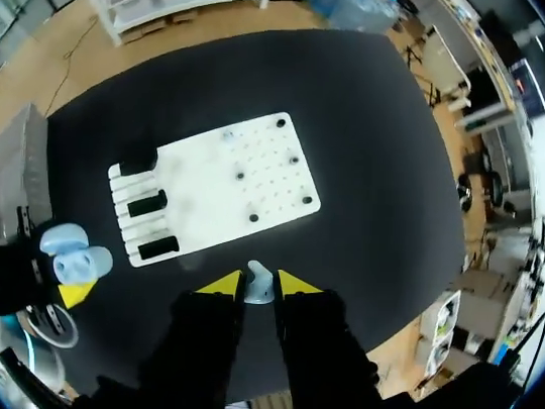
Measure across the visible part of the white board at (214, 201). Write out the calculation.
True span ≈ 15.5 cm
Endpoints: (195, 136), (227, 241)
Span in pixels = √((227 - 195)² + (241 - 136)²) = 110 px
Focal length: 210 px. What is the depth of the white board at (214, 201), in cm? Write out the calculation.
Distance from the camera = focal length · true span / span in pixels = 210 · 15.5 / 110 = 29.6 cm
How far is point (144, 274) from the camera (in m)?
0.266
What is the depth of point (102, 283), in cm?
25.1
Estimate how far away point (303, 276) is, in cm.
30.3
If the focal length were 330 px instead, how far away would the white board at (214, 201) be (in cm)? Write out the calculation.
Distance from the camera = focal length · true span / span in pixels = 330 · 15.5 / 110 = 46.5 cm
